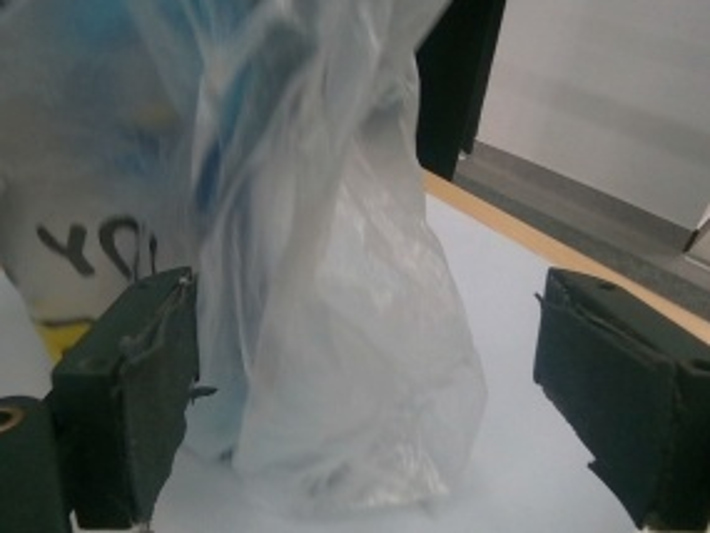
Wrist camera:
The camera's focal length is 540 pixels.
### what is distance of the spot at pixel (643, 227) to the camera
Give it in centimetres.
169.5 centimetres.

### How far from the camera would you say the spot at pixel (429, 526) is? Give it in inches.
11.3 inches.

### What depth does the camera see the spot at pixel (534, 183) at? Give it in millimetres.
1870 millimetres.

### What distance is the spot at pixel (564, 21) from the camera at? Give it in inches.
63.8 inches.

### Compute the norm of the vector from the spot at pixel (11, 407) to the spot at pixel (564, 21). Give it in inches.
72.5 inches.

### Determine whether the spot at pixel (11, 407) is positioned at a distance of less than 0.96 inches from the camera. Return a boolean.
False

